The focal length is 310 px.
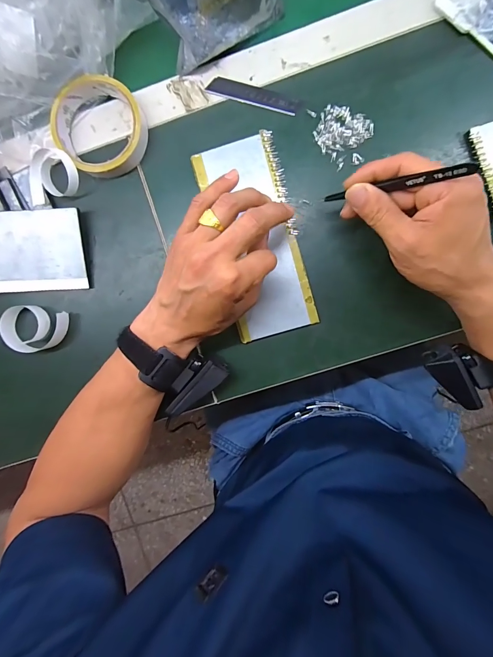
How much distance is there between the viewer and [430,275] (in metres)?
0.240

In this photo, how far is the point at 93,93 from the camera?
1.015ft

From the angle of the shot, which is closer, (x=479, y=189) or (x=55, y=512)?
(x=479, y=189)

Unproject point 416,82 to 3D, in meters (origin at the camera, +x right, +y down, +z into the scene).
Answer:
(0.169, -0.246, 0.293)

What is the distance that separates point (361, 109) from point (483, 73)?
122 mm

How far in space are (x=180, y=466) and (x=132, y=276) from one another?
98.0 cm

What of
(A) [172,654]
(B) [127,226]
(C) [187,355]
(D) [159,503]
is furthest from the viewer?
(D) [159,503]

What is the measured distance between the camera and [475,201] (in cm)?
21.0

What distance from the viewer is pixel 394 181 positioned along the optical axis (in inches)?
9.11

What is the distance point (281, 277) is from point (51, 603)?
0.317m

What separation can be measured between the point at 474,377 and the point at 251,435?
30.2cm

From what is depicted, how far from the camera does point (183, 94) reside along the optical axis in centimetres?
30.6

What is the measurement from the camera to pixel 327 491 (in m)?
0.310

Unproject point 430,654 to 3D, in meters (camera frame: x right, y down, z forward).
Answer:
(0.097, 0.170, 0.175)

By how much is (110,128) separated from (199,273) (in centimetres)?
21.6

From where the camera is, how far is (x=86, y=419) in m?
0.296

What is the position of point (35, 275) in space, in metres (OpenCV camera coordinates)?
(-0.224, -0.058, 0.326)

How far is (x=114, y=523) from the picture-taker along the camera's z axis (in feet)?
3.749

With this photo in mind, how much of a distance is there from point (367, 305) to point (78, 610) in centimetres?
34.0

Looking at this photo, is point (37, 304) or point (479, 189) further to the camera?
point (37, 304)

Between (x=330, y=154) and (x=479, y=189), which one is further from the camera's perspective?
(x=330, y=154)

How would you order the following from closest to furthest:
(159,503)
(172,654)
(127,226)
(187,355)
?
1. (172,654)
2. (187,355)
3. (127,226)
4. (159,503)

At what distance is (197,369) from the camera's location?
1.004ft
